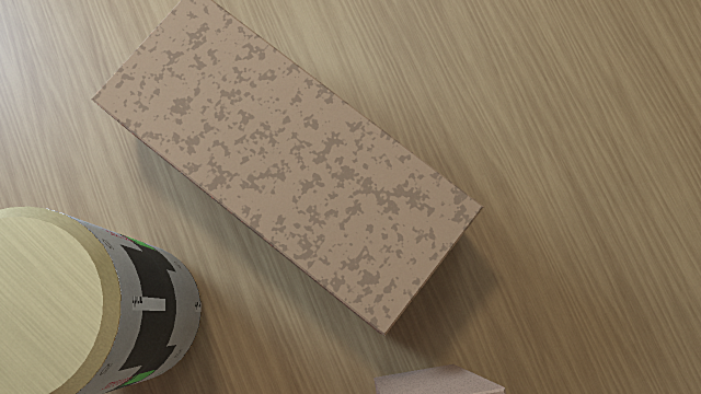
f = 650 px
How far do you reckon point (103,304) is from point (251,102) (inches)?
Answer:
4 in.
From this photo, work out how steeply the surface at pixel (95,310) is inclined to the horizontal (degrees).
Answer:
0°.
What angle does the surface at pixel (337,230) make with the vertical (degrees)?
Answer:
90°.
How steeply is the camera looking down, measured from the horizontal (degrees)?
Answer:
80°.
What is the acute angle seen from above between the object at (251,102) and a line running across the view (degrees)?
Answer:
38°.
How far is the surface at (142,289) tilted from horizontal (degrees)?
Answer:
90°.
